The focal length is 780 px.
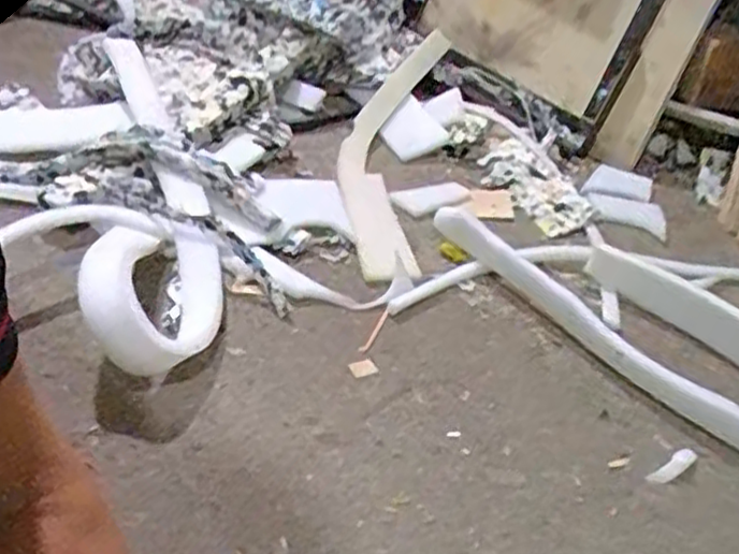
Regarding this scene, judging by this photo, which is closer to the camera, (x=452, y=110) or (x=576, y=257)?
(x=576, y=257)

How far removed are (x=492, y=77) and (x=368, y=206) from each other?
34.3 cm

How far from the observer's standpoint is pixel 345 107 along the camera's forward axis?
3.459ft

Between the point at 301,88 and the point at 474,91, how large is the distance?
232mm

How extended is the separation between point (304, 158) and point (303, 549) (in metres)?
0.562

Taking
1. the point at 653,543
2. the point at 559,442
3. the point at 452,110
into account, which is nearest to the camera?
the point at 653,543

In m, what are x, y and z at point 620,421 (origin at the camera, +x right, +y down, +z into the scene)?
(0.204, 0.118, 0.636)

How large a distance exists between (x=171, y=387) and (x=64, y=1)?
3.115 ft

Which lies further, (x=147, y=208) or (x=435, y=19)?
(x=435, y=19)

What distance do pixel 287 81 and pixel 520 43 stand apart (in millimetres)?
312

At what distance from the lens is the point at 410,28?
1168 mm

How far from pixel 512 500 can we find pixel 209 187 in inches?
16.03

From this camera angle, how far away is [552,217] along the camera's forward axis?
875 mm

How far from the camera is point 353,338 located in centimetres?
67.3

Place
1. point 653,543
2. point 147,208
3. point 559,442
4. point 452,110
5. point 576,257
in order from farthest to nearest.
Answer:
1. point 452,110
2. point 576,257
3. point 147,208
4. point 559,442
5. point 653,543

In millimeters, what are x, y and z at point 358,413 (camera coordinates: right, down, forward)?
(-9, 106, 602)

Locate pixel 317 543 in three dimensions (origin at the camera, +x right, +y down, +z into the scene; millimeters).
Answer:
(-34, 173, 502)

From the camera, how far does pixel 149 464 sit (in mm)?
536

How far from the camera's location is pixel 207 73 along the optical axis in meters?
1.031

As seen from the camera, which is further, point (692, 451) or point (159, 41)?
point (159, 41)

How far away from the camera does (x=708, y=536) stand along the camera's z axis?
54.6 centimetres

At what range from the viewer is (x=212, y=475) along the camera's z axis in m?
0.538

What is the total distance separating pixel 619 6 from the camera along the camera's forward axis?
907 mm
